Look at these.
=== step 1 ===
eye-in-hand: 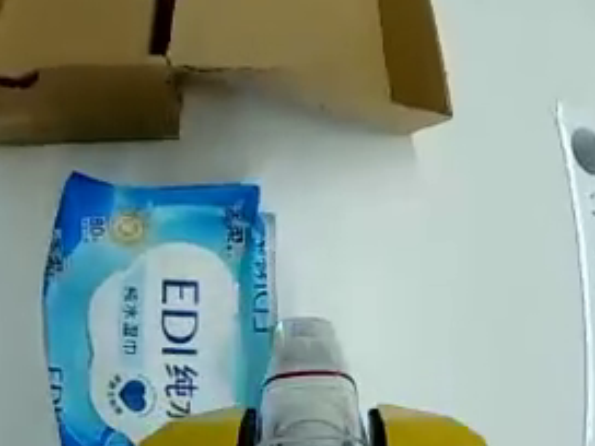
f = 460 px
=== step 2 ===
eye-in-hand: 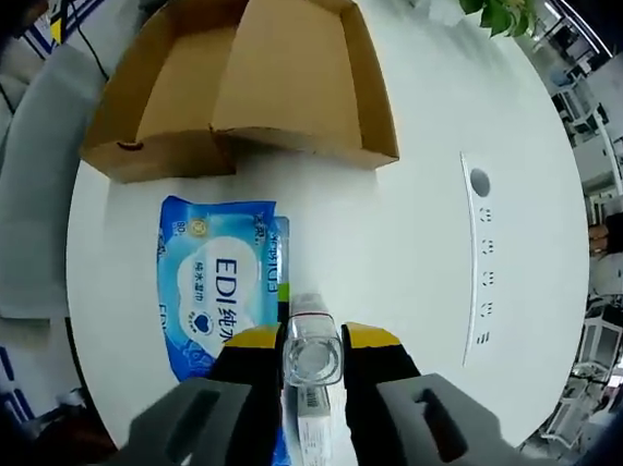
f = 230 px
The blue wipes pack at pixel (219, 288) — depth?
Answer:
172 millimetres.
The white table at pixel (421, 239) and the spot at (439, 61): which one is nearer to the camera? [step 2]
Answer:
The white table at pixel (421, 239).
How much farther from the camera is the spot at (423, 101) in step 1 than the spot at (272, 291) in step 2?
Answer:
91 millimetres.
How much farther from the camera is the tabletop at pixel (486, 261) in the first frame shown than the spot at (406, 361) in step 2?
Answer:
212 millimetres.
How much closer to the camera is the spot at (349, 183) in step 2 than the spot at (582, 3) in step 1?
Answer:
126 millimetres.
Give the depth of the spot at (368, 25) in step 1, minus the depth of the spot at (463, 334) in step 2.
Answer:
69 millimetres.
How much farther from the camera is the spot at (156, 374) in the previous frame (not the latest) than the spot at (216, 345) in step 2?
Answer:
37 millimetres.
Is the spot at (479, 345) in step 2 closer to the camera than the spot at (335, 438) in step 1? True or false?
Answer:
False.
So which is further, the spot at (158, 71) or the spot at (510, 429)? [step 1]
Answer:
The spot at (510, 429).
